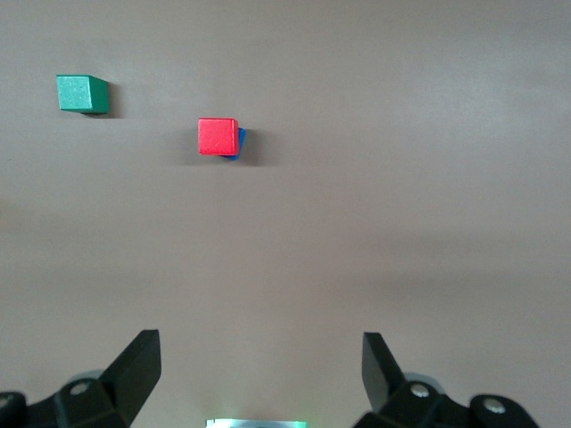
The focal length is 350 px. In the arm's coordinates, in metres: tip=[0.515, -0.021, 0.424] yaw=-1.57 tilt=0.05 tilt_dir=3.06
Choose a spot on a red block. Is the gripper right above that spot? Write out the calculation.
Red block: pixel (217, 131)
Going straight down, the gripper lands at: (279, 209)
Gap right in the picture ≈ -0.081 m
Gap up in the picture ≈ 0.123 m
Picture right, in the arm's axes = (cos(yaw), sin(yaw)) = (cos(-1.57), sin(-1.57)) = (0.001, -1.000)
Picture up, in the arm's axes = (-sin(yaw), cos(yaw)) = (1.000, 0.001)
Move = gap right * picture right + gap up * picture up = -0.081 * (0.001, -1.000) + 0.123 * (1.000, 0.001) = (0.123, 0.081) m
New position = tip + move = (0.515, -0.021) + (0.123, 0.081) = (0.638, 0.060) m
Length of the move = sqrt(0.123^2 + 0.081^2) = 0.147 m
Lined up (within 0.02 m)? 0.147 >= 0.02, so no
